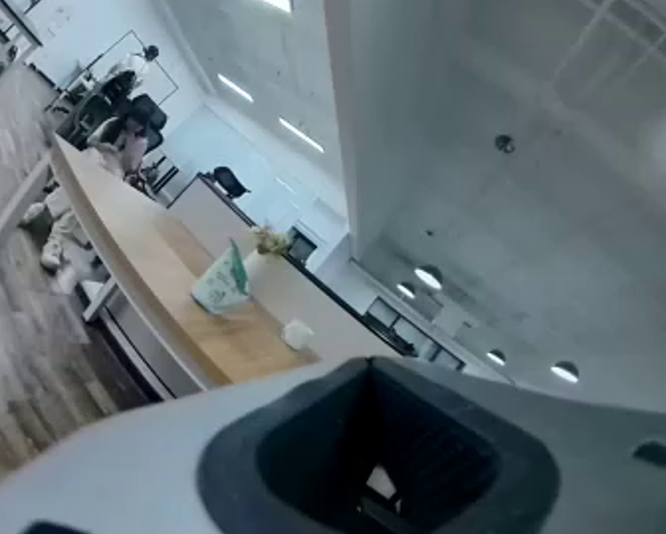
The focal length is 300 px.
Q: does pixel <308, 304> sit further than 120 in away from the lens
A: no
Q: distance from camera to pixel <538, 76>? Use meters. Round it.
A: 1.94 m
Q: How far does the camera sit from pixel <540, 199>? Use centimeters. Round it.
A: 309 cm
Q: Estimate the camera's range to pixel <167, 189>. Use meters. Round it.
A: 5.83 m
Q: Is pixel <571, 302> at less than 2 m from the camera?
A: no
